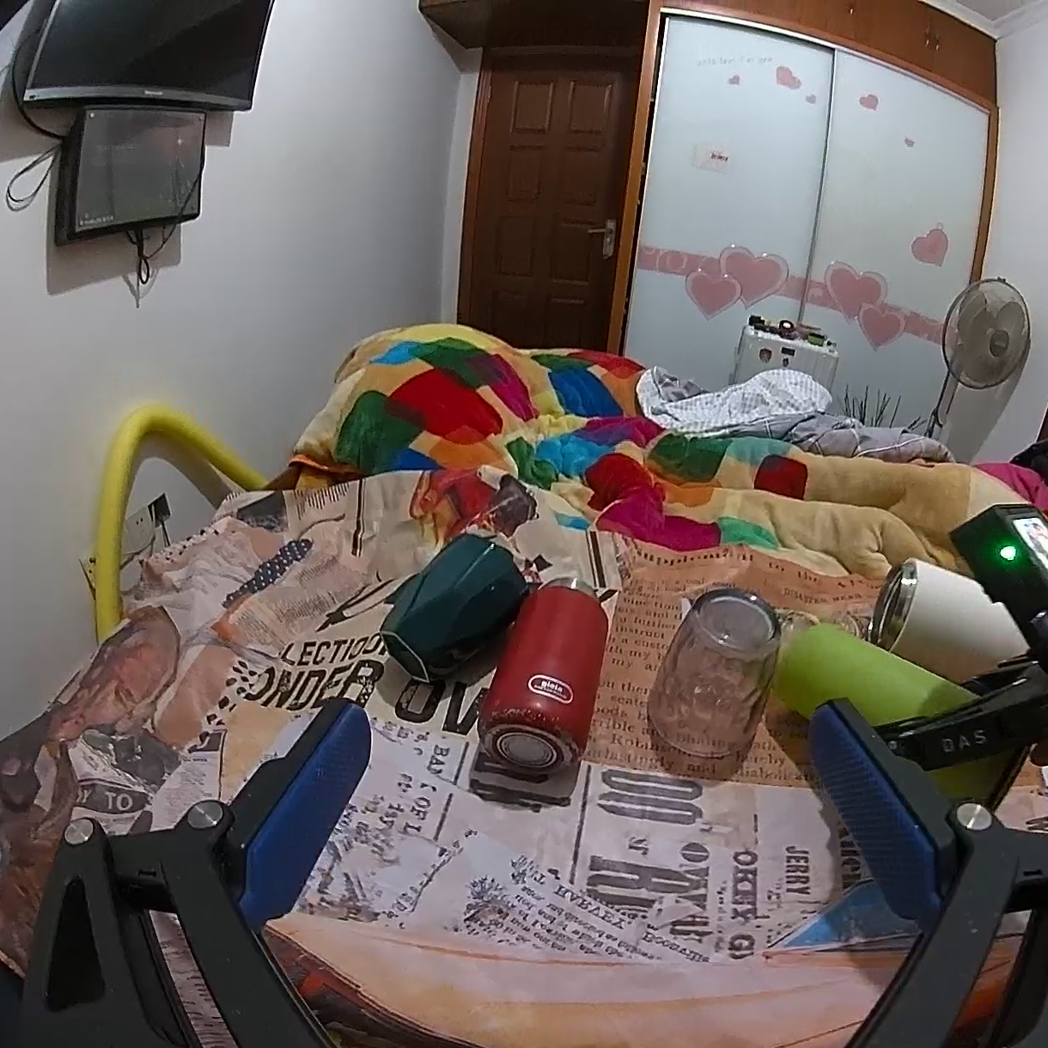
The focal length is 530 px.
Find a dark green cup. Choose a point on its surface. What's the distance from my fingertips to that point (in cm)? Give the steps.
Where the fingertips would meet: at (588, 692), depth ≈ 13.1 cm
Dark green cup: at (451, 601), depth ≈ 31.0 cm
Forward = object depth - fingertip depth = 31.0 - 13.1 = 17.9 cm
Right of the fingertips ≈ -8.3 cm
Down from the fingertips ≈ -0.7 cm
Straight-line distance = √(forward² + right² + down²) = √(17.9² + (-8.3)² + (-0.7)²) = 19.7 cm
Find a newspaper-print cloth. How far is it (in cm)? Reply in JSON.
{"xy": [657, 859], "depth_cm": 24.0}
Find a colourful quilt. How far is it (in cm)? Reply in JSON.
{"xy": [554, 412], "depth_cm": 94.5}
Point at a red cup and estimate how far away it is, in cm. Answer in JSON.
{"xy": [543, 679], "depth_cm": 26.7}
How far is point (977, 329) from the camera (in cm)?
129.6
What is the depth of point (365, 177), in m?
1.51
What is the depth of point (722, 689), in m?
0.27
